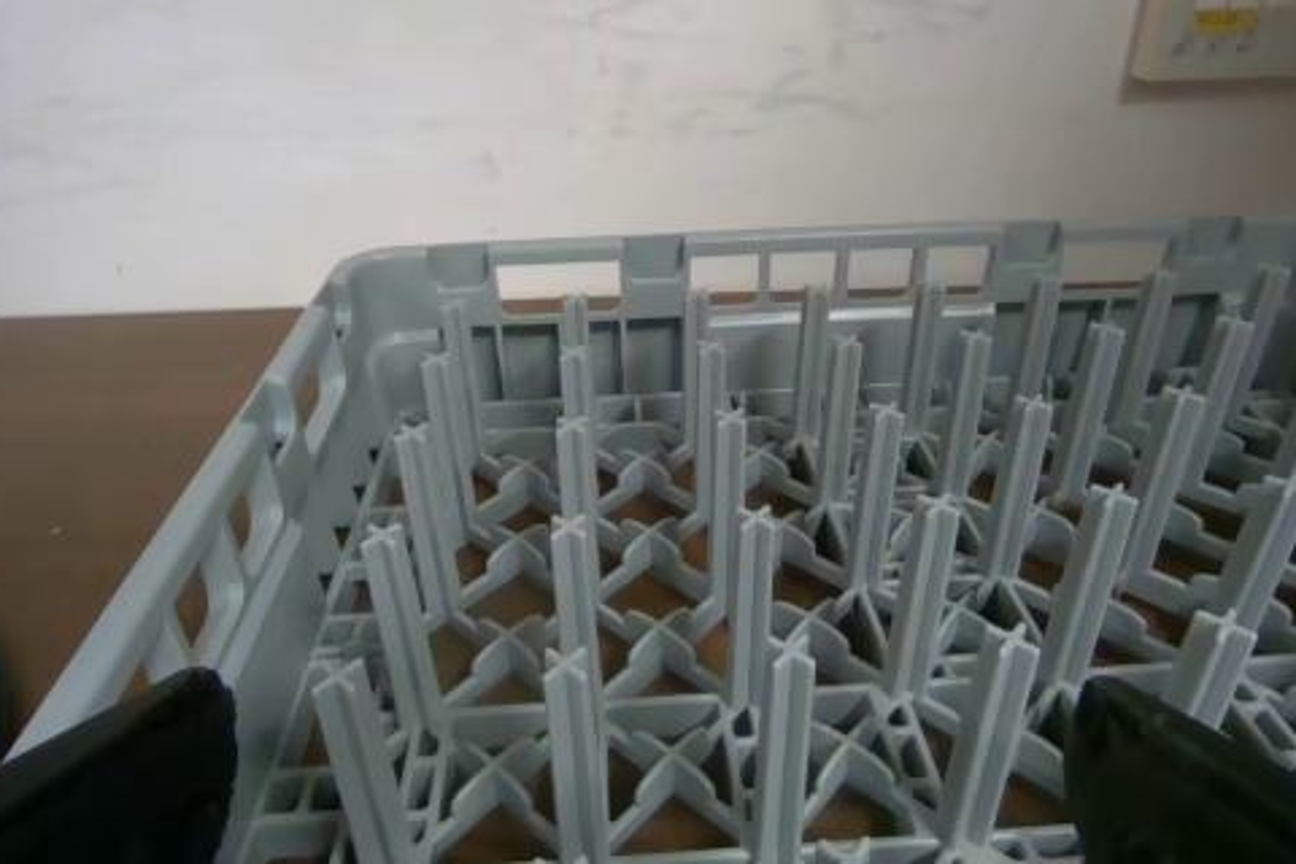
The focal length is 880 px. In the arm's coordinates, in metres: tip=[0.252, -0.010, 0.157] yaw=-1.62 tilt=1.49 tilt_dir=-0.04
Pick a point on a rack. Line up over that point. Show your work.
Rack: pixel (873, 535)
Spot straight below the gripper: below the image
Offset right in the image ≈ 0.081 m
Offset up in the image ≈ 0.203 m
Image right, in the arm's axes = (cos(yaw), sin(yaw)) = (cos(-1.62), sin(-1.62)) = (-0.049, -0.999)
Image up, in the arm's axes = (-sin(yaw), cos(yaw)) = (0.999, -0.049)
Move = offset right × image right + offset up × image up = 0.081 × (-0.049, -0.999) + 0.203 × (0.999, -0.049) = (0.199, -0.091) m
Target = tip + move = (0.252, -0.010) + (0.199, -0.091) = (0.451, -0.101) m
Distance to move = √(0.199² + (-0.091)²) = 0.219 m
Lined up before the move (within 0.02 m)? 0.219 ≥ 0.02, so no
